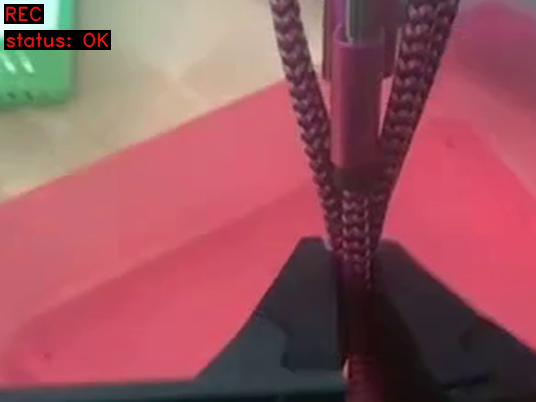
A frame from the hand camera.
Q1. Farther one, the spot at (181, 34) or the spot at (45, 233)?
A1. the spot at (181, 34)

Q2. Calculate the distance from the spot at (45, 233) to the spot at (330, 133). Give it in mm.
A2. 164 mm

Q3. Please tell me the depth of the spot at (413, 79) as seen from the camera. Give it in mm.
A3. 80 mm

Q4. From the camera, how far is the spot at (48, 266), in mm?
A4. 236 mm

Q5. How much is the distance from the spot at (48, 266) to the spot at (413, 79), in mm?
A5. 192 mm

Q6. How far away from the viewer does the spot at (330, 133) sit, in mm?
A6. 86 mm

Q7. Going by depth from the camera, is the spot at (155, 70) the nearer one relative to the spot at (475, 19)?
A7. no

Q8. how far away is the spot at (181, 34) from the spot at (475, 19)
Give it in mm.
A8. 155 mm

